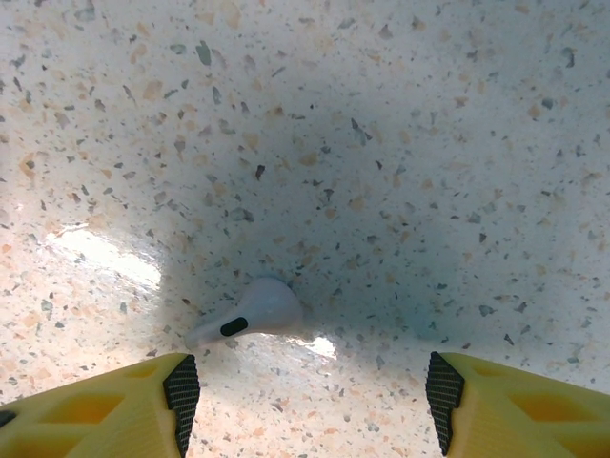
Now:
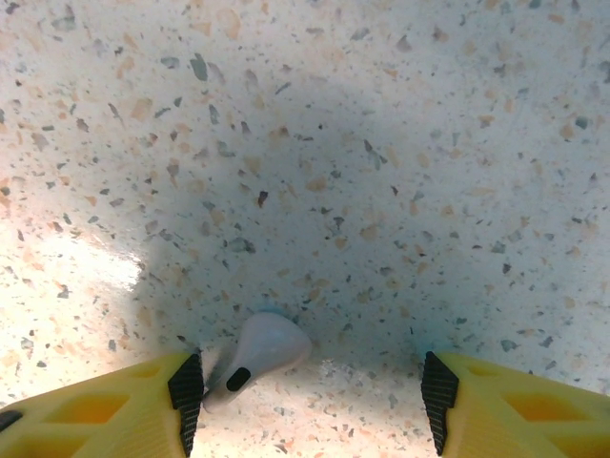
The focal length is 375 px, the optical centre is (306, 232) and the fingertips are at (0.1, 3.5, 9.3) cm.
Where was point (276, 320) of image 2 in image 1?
[273, 285]
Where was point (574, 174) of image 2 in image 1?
[542, 150]
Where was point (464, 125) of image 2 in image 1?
[441, 105]
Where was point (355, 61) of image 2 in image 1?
[342, 47]
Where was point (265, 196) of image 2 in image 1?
[262, 169]
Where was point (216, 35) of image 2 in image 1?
[219, 25]
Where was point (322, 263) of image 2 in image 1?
[314, 232]
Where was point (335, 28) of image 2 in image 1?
[324, 18]
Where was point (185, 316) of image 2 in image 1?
[189, 280]
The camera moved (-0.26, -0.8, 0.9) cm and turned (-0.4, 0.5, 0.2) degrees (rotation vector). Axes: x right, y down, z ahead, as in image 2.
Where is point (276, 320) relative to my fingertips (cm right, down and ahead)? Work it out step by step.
In image 1: (273, 285)
Lens distortion: small
Without the rotation = (273, 285) rotated by (0.4, -0.5, -0.2) degrees = (270, 282)
Shift in y = 282 - 320 = -38 px
Pixels from centre = 282 - 232 = 50 px
Depth = (focal length · move down - pixels from centre · move ahead) / shift = (375 · (-0.8) - 50 · 0.9) / (-38) = (-300 - 45) / (-38) = -345 / (-38) = 9.1 cm
Right of the camera = (x - centre x) · depth / focal length = (276 - 306) · 9.1 / 375 = -0.7 cm
Down from the camera = (y - centre y) · depth / focal length = (320 - 232) · 9.1 / 375 = 2.1 cm
From the fingertips = (right, down, depth) - fingertips = (-0.7, 2.1, 9.1) - (0.1, 3.5, 9.3) = (-0.8, -1.4, -0.2) cm
Would the fingertips close on that exact spot? maybe
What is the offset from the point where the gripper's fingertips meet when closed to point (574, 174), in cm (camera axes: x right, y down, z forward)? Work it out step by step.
In image 1: (542, 150)
Lens distortion: small
Without the rotation = (542, 150) rotated by (0.4, -0.5, -0.2) degrees = (538, 147)
Shift in x = 538 - 574 = -36 px
Pixels from centre = 538 - 306 = 232 px
Depth = (focal length · move right - pixels from centre · move ahead) / shift = (375 · (-0.26) - 232 · 0.9) / (-36) = (-97.5 - 208.8) / (-36) = -306.3 / (-36) = 8.5 cm
Right of the camera ≈ 6.2 cm
Down from the camera ≈ -1.4 cm
From the fingertips = (right, down, depth) - fingertips = (6.2, -1.4, 8.5) - (0.1, 3.5, 9.3) = (6.1, -4.9, -0.8) cm
Would the fingertips close on that exact spot? no
